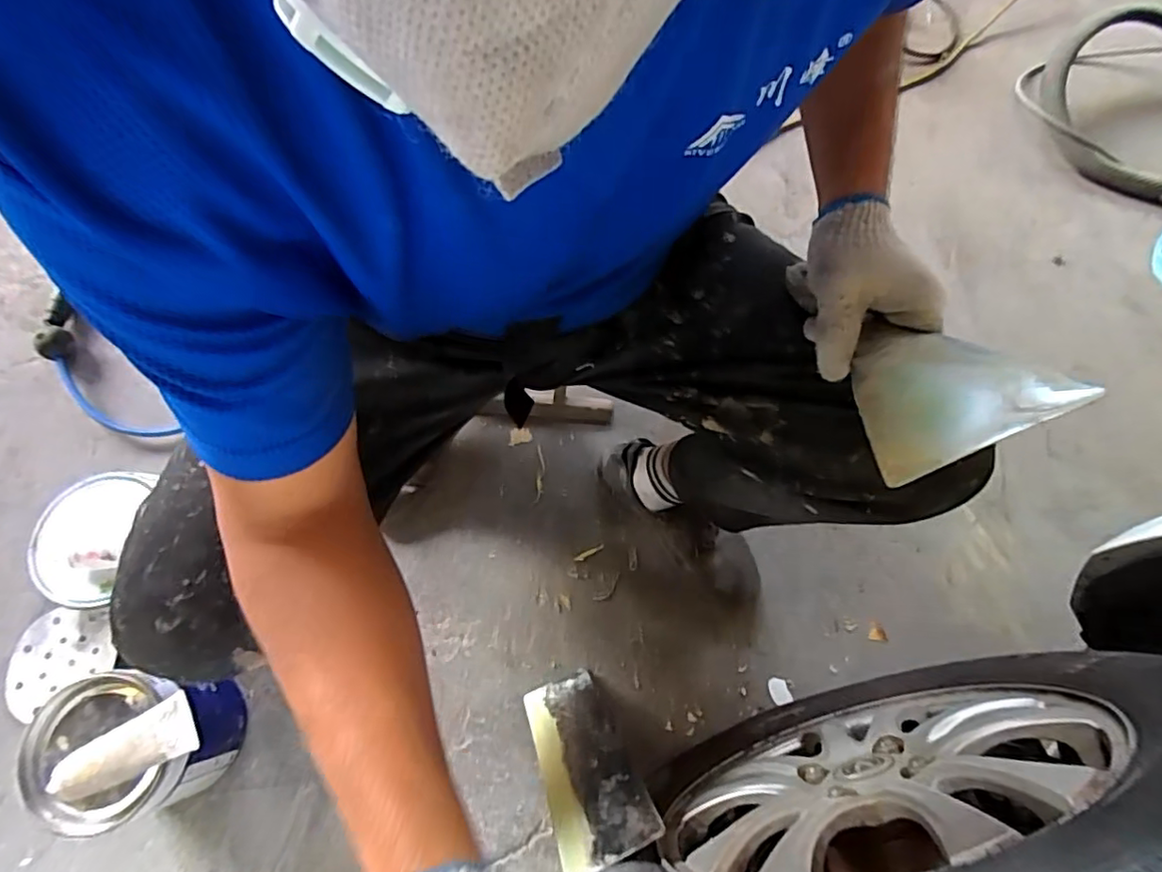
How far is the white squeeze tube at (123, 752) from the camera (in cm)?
58.8
